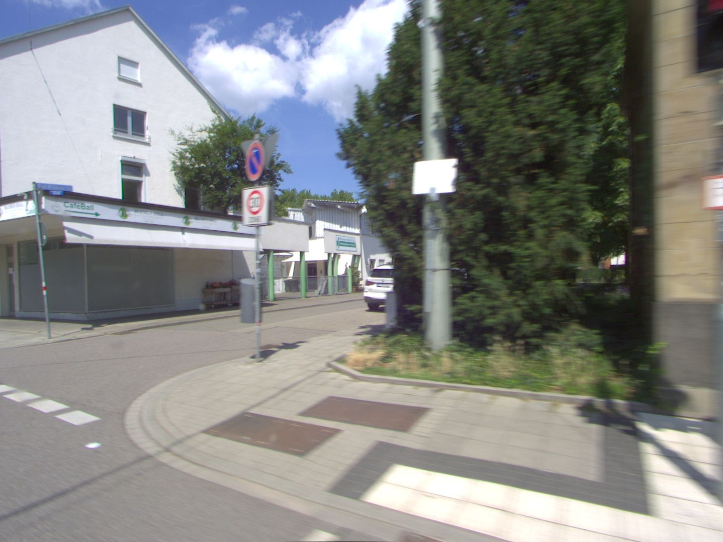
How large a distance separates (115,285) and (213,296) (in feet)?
13.0

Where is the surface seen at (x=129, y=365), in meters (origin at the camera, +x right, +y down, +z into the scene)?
(-3.90, 1.53, 7.23)

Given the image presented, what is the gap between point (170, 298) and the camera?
55.1ft

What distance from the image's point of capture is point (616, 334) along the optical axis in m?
5.93

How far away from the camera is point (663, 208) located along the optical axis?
14.1 ft

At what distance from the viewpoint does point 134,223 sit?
13.3 meters

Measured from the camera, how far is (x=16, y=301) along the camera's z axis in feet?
52.7

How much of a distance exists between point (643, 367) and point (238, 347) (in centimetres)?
689

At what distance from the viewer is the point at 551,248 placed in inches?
216

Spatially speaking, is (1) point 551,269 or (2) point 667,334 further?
(1) point 551,269

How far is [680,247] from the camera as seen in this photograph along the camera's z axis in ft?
13.9

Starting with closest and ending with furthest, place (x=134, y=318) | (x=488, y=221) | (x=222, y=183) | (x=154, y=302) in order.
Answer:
(x=488, y=221)
(x=134, y=318)
(x=154, y=302)
(x=222, y=183)

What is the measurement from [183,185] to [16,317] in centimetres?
963

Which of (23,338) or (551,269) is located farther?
(23,338)

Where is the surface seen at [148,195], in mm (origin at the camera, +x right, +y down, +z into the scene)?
(-10545, -3609, 21522)

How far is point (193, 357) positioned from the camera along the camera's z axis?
7.91 meters

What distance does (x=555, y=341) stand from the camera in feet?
19.6

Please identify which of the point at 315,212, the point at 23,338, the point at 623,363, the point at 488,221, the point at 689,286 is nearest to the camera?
the point at 689,286

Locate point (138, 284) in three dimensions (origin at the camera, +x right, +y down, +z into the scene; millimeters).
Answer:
(-8060, 465, 15607)

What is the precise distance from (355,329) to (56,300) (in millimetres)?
10949

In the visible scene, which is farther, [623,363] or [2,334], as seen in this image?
[2,334]

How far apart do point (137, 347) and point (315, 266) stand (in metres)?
30.6

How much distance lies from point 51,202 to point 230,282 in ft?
28.6
